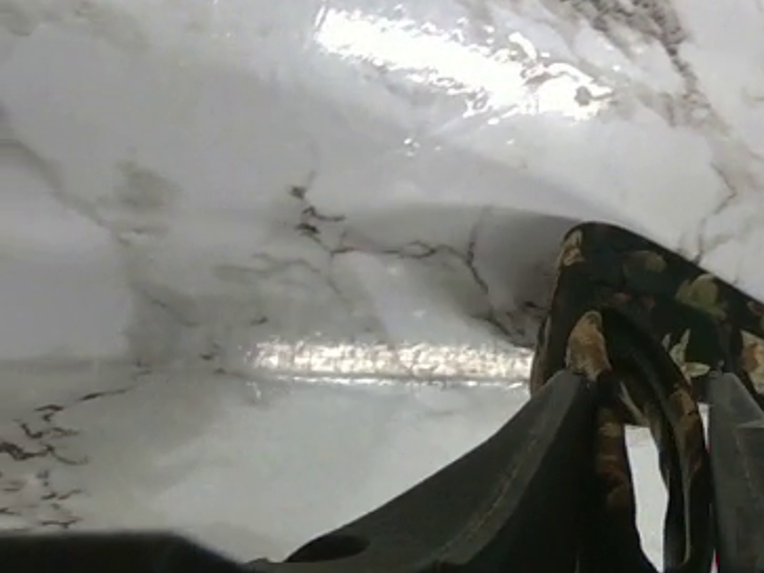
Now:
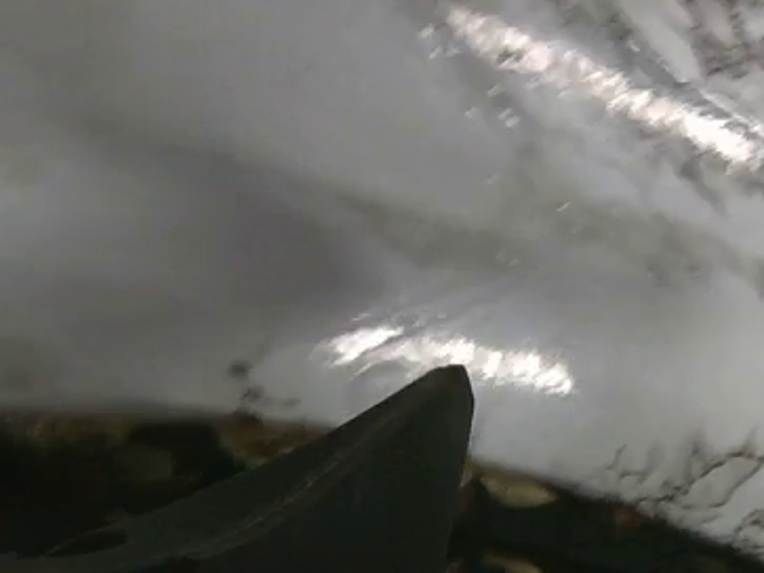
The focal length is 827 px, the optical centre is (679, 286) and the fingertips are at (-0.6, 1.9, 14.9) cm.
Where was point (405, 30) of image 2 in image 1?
out of view
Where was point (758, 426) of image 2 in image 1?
[686, 233]
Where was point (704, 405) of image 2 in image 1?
[641, 214]
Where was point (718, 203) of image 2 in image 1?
[626, 49]
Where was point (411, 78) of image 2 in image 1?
out of view
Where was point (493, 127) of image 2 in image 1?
out of view
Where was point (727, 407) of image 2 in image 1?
[659, 216]
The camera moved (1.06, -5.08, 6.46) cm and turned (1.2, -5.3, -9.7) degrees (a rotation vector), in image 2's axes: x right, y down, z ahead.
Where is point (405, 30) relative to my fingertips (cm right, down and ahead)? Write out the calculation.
Match in image 1: out of view, so can't triangulate
Estimated depth ≈ 15.3 cm
Right of the camera = (x − centre x) × depth / focal length = (405 − 679) × 15.3 / 827 = -5.1 cm
Down from the camera = (y − centre y) × depth / focal length = (30 − 286) × 15.3 / 827 = -4.7 cm
From the fingertips = (right, down, depth) − fingertips = (-5.1, -4.7, 15.3) − (-0.6, 1.9, 14.9) = (-4.5, -6.6, 0.4) cm
Between the fingers? no
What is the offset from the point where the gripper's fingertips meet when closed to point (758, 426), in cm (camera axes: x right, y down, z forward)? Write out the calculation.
Match in image 1: (686, 233)
Lens distortion: small
Without the rotation = (686, 233) rotated by (-1.2, 5.3, 9.7) degrees = (770, 258)
Parallax in y = 258 − 426 = -168 px
Pixels from centre = 258 − 286 = -28 px
Depth = (focal length × move down − pixels from centre × move ahead) / parallax = (827 × (-5.08) − (-28) × 6.46) / (-168) = (-4201.16 − (-180.88)) / (-168) = -4020.28 / (-168) = 23.9 cm
Right of the camera = (x − centre x) × depth / focal length = (758 − 679) × 23.9 / 827 = 2.3 cm
Down from the camera = (y − centre y) × depth / focal length = (426 − 286) × 23.9 / 827 = 4.0 cm
From the fingertips = (right, down, depth) − fingertips = (2.3, 4.0, 23.9) − (-0.6, 1.9, 14.9) = (2.9, 2.1, 9.0) cm
Between the fingers? no
